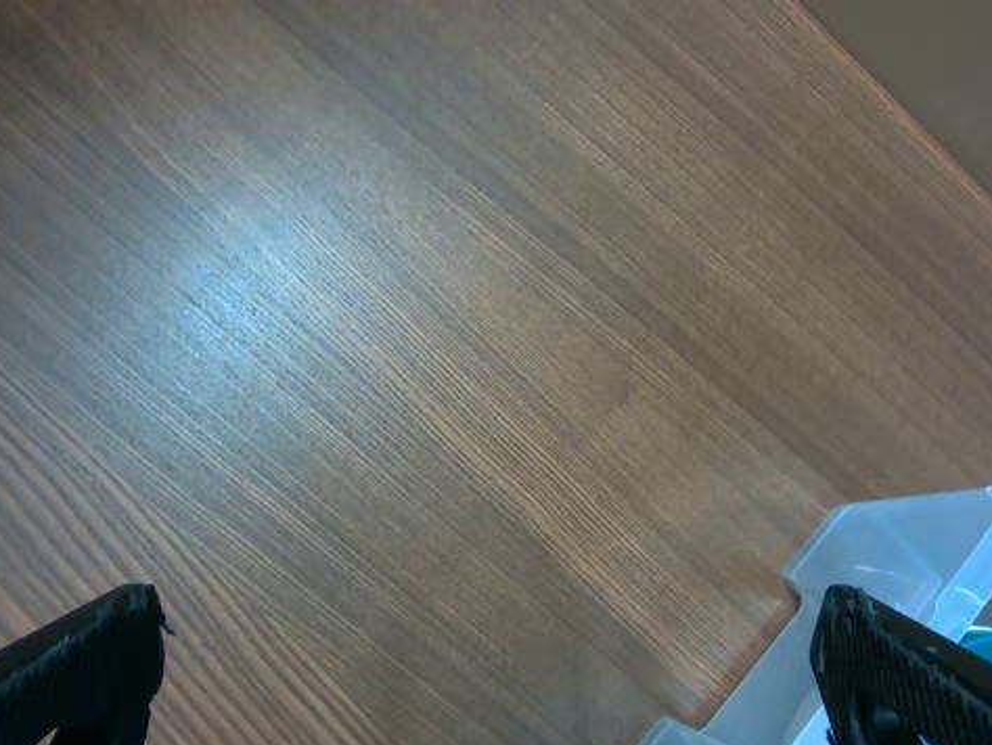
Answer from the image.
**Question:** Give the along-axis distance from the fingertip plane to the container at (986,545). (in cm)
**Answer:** around 13.5 centimeters

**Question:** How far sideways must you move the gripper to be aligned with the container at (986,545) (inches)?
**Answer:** 7.5 inches right

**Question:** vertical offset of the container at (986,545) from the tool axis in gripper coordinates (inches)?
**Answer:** 3.9 inches down

